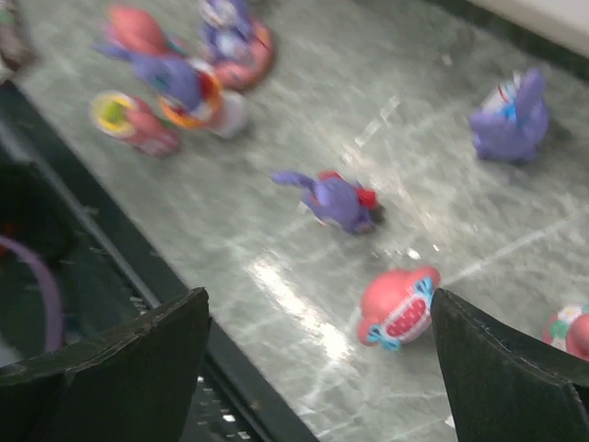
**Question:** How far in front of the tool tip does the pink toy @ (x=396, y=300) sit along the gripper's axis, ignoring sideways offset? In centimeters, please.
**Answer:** About 3.8 cm, forward only.

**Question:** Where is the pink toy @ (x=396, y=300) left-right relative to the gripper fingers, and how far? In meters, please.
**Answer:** That's 0.038 m right.

